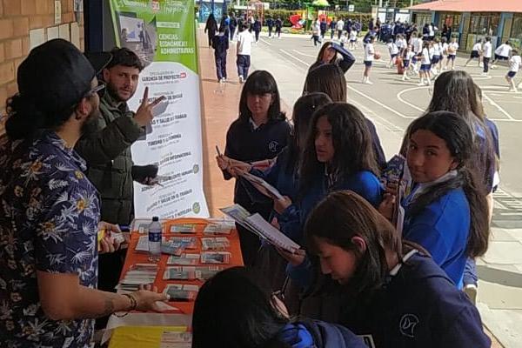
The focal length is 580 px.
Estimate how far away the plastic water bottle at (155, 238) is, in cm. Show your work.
Edge pixels: (154, 216), (154, 260)
Physical size ≈ 23.0 cm
Apparent size = 260 - 216 = 44 px
Depth = focal length × physical size / apparent size = 580 × 23.0 / 44 = 303.2 cm
